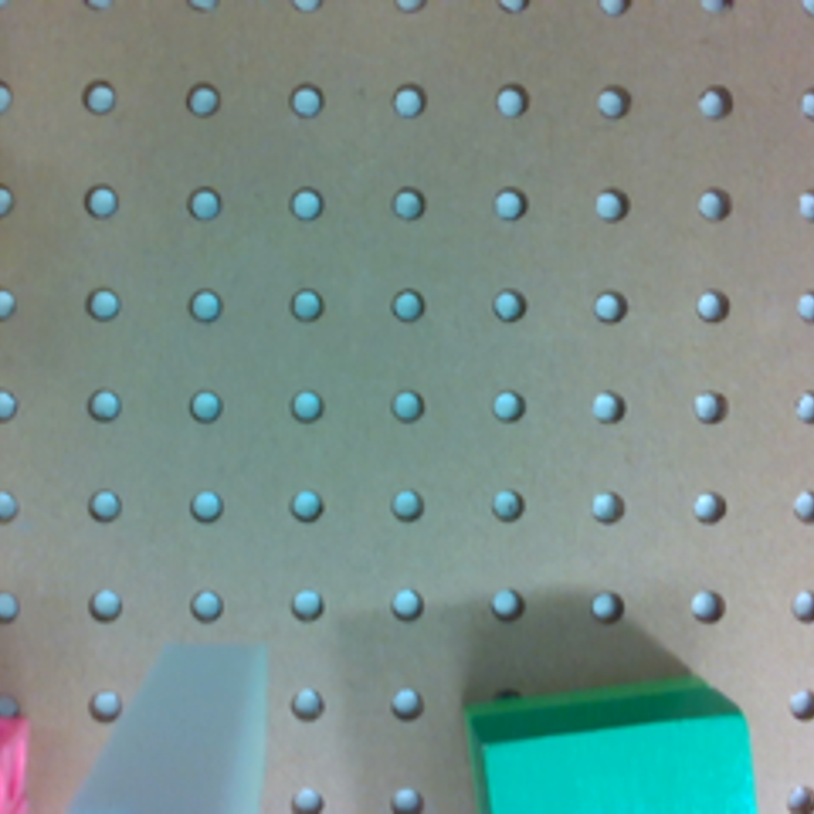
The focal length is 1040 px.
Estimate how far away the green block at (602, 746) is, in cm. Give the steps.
Actual size ≈ 6.2 cm
Edges: (473, 746), (751, 746)
Apparent size = 751 - 473 = 278 px
Distance from the camera = focal length * actual size / apparent size = 1040 * 6.2 / 278 = 23.2 cm
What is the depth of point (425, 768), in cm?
26.5
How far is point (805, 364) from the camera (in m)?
0.263
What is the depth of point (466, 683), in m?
0.264
